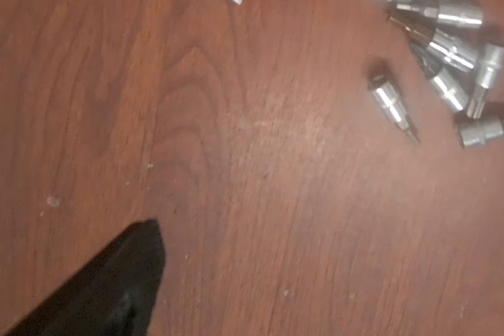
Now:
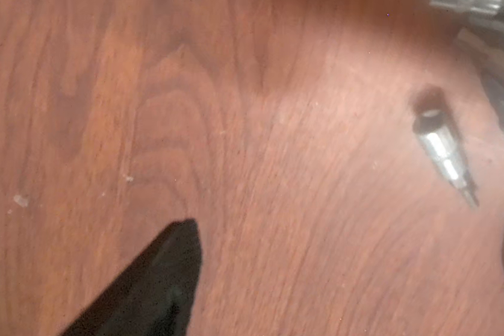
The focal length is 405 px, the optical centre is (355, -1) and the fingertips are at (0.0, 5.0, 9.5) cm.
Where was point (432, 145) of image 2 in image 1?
[380, 96]
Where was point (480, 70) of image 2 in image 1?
[408, 40]
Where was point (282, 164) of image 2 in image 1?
[274, 134]
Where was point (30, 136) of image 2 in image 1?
[65, 141]
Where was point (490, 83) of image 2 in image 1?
[415, 48]
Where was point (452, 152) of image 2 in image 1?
[395, 100]
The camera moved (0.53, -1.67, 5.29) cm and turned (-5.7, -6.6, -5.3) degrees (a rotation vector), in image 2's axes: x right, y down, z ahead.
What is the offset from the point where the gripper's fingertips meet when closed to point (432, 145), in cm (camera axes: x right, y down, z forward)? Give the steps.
Match in image 1: (380, 96)
Lens distortion: small
Corrected for the turn = (380, 96) rotated by (5.7, 6.6, 5.3) degrees = (419, 59)
Shift in y = 59 - 145 = -86 px
Pixels from centre = 59 - (-1) = 60 px
Depth = (focal length × move down - pixels from centre × move ahead) / shift = (405 × (-1.67) - 60 × 5.29) / (-86) = (-676.35 - 317.4) / (-86) = -993.75 / (-86) = 11.6 cm
Right of the camera ≈ 2.2 cm
Down from the camera ≈ 3.9 cm
Offset = (right, down, depth) - fingertips = (2.2, 3.9, 11.6) - (0.0, 5.0, 9.5) = (2.2, -1.1, 2.1) cm
Would closing now pinch that exact spot? no
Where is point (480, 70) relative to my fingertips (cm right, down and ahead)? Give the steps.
Match in image 1: (408, 40)
Lens distortion: small
Corrected for the turn = (408, 40) rotated by (5.7, 6.6, 5.3) degrees = (454, 7)
Shift in y = 7 - 70 = -63 px
Pixels from centre = 7 - (-1) = 8 px
Depth = (focal length × move down - pixels from centre × move ahead) / shift = (405 × (-1.67) - 8 × 5.29) / (-63) = (-676.35 - 42.32) / (-63) = -718.67 / (-63) = 11.4 cm
Right of the camera = (x - centre x) × depth / focal length = (480 - 355) × 11.4 / 405 = 3.5 cm
Down from the camera = (y - centre y) × depth / focal length = (70 - (-1)) × 11.4 / 405 = 2.0 cm
Offset = (right, down, depth) - fingertips = (3.5, 2.0, 11.4) - (0.0, 5.0, 9.5) = (3.5, -3.0, 1.9) cm
Would closing now pinch that exact spot? no
